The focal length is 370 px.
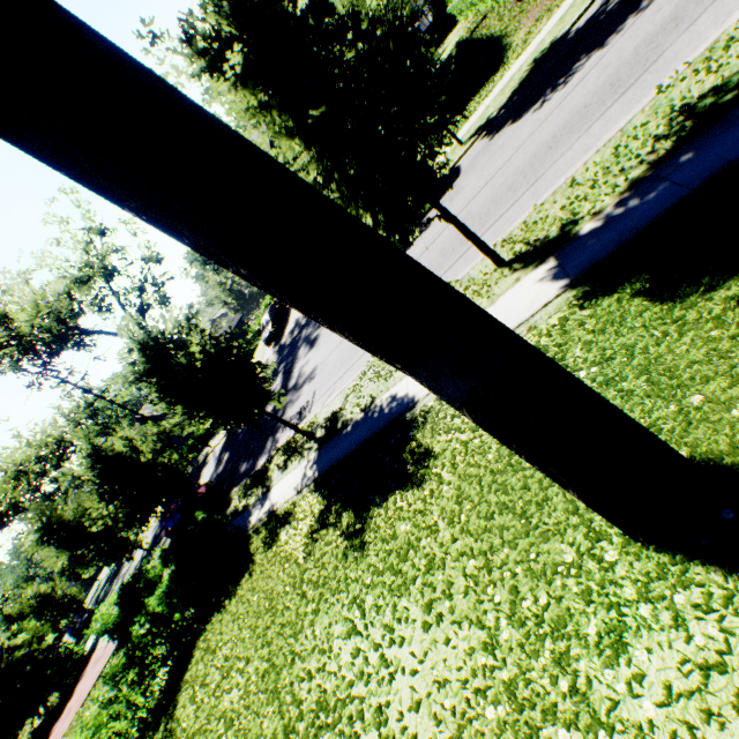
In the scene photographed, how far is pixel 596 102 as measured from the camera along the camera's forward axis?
8641 millimetres

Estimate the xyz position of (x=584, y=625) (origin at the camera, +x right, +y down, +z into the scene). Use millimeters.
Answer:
(1775, 2108, 3045)

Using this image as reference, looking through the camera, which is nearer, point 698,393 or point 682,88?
point 698,393

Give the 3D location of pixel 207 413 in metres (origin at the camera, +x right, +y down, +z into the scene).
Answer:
(-4.67, 1.28, 10.63)

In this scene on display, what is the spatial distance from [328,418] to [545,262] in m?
7.67

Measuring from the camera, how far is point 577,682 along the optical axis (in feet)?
9.61

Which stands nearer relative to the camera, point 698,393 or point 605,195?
point 698,393

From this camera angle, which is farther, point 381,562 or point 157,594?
point 157,594

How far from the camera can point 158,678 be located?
36.4 feet

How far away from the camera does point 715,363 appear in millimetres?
3510

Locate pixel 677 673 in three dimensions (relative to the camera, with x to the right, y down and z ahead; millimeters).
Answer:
(2097, 2073, 2518)

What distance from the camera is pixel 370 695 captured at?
176 inches

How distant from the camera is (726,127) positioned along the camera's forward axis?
5.11 m

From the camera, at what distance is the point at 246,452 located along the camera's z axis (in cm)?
1983

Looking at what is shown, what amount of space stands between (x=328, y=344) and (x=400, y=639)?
1379cm

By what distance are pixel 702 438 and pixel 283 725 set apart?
21.3 ft

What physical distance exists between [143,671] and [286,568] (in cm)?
547

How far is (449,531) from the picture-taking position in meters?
5.01

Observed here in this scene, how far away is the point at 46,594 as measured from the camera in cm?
2925

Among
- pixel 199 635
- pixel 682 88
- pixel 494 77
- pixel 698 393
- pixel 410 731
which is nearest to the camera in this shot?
pixel 698 393

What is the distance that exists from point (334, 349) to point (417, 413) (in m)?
8.96

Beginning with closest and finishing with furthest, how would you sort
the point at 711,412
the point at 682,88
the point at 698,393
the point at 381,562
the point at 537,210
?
the point at 711,412
the point at 698,393
the point at 381,562
the point at 682,88
the point at 537,210

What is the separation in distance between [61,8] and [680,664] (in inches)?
190
